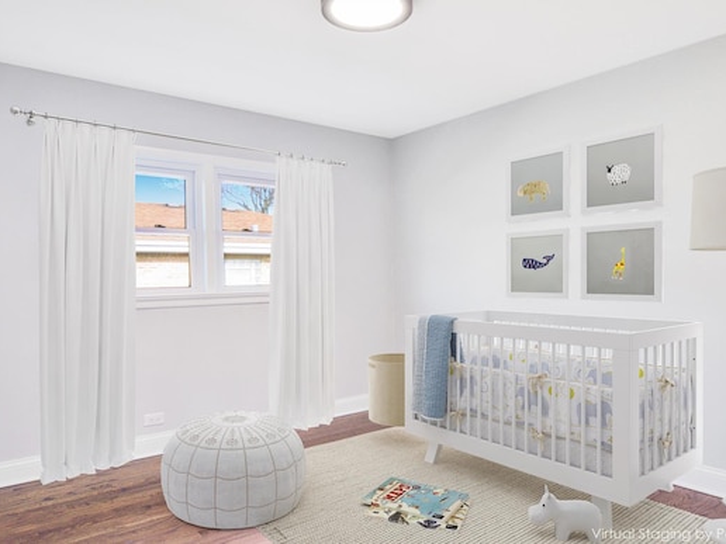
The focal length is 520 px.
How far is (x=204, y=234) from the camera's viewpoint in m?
3.53

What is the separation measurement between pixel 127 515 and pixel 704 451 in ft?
9.31

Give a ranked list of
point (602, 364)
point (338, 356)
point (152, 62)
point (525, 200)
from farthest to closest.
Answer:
point (338, 356) → point (525, 200) → point (152, 62) → point (602, 364)

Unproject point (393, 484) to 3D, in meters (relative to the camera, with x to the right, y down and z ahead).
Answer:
(0.16, 1.09, 2.69)

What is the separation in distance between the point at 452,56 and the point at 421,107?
0.87 metres

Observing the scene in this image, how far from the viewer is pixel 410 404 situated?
3.09 meters

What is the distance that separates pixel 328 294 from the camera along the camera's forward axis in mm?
3780

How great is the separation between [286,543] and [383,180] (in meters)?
2.99

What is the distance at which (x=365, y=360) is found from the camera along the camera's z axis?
4.28 m

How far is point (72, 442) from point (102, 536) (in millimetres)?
729

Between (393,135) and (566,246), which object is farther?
(393,135)

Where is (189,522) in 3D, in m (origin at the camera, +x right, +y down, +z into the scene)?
(-0.77, 1.11, 2.32)

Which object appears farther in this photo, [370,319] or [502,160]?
[370,319]

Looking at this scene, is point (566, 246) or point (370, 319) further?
point (370, 319)

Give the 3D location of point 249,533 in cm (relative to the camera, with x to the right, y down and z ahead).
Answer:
(-48, 112, 225)

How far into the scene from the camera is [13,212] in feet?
9.35

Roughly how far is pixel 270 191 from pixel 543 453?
257cm

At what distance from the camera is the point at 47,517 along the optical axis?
2415 millimetres

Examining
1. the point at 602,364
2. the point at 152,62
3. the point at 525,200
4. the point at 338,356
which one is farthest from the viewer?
the point at 338,356

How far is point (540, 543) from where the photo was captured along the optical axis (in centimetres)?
211

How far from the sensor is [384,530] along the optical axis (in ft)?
7.30

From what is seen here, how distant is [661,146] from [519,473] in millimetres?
1893

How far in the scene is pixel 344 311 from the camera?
4158mm
